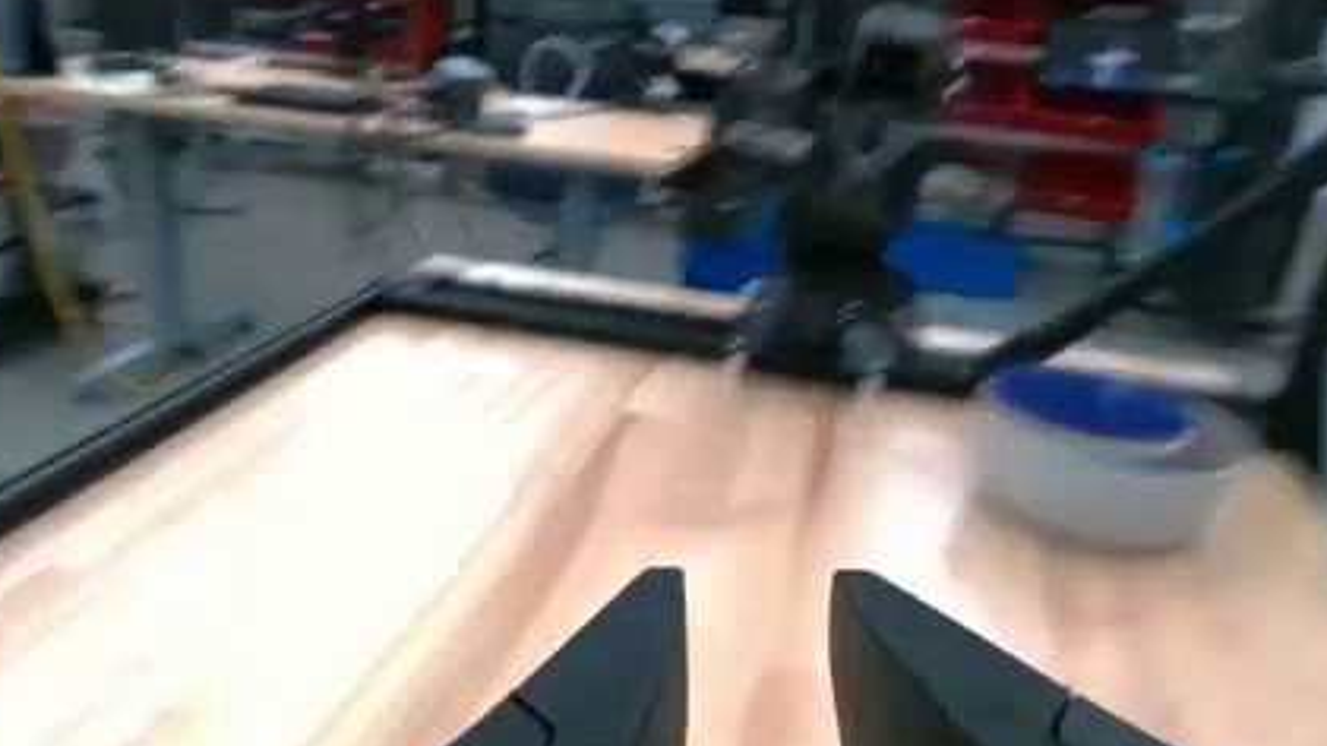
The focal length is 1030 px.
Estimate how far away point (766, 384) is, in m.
0.827
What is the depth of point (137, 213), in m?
3.173
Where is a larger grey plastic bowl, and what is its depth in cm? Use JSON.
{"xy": [1126, 504], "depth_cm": 59.8}
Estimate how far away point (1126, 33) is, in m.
4.028
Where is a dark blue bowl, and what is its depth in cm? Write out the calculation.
Pixel: (1120, 418)
Endpoints: (993, 379), (1187, 439)
Span in pixels = sqrt((1187 - 993)^2 + (439 - 379)^2) = 203 px
Actual span ≈ 12.1 cm
Depth = focal length * actual span / span in pixels = 1030 * 12.1 / 203 = 61.4 cm
